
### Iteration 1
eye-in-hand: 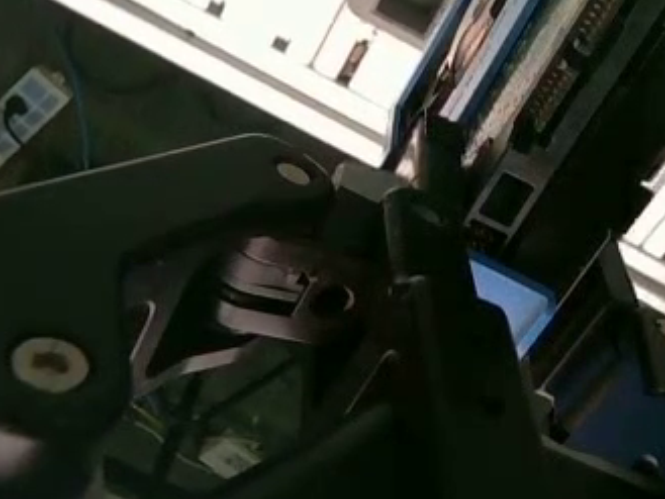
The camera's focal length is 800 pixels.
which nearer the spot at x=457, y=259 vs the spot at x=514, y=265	The spot at x=457, y=259
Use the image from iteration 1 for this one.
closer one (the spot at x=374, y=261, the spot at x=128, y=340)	The spot at x=128, y=340
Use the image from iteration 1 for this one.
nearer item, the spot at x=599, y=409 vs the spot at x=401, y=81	The spot at x=599, y=409

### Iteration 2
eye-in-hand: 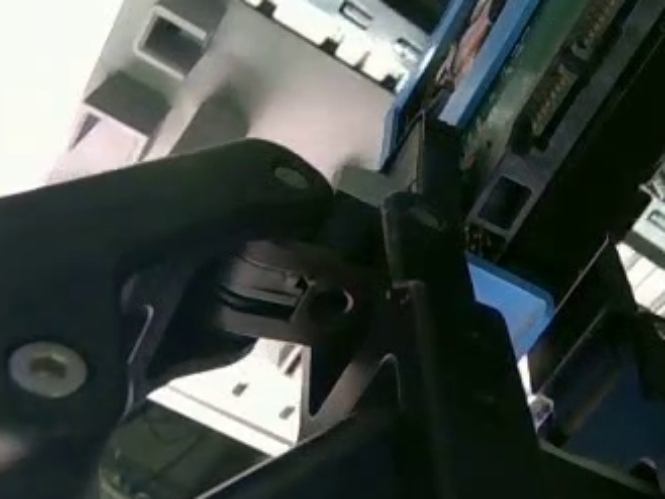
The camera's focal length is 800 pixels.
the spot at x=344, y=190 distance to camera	0.126 metres

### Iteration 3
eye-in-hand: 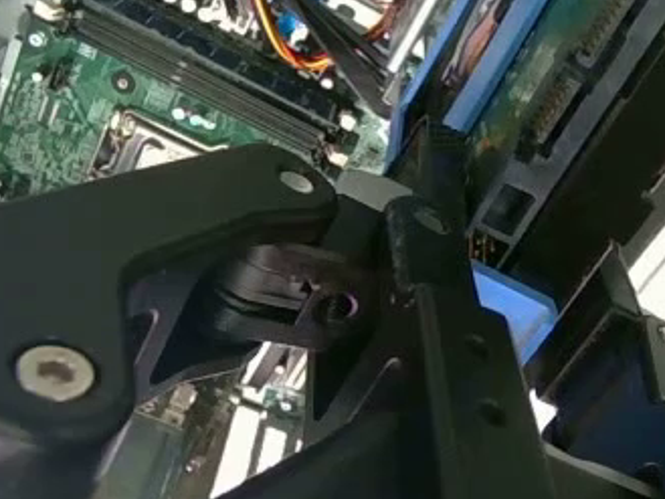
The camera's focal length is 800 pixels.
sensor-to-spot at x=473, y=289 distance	0.109 metres

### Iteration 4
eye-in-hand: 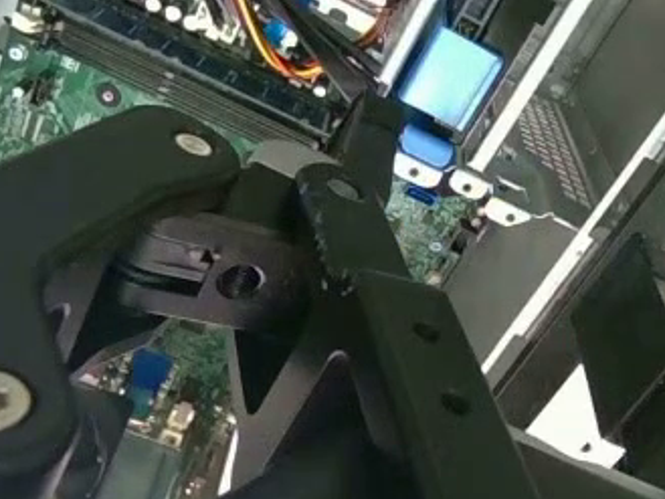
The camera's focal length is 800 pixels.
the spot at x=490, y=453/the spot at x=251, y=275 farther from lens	The spot at x=251, y=275
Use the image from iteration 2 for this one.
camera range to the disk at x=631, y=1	0.117 metres
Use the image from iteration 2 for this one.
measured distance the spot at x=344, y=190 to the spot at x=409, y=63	0.168 metres
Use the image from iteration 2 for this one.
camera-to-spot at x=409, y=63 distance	0.282 metres
